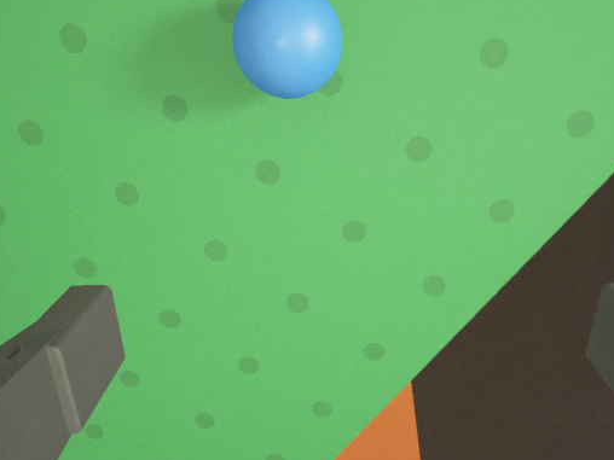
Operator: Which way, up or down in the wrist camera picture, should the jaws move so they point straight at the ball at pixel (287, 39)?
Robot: up
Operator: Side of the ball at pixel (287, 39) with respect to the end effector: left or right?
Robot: left
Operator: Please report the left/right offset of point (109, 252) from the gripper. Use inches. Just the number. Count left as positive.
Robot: 5.0
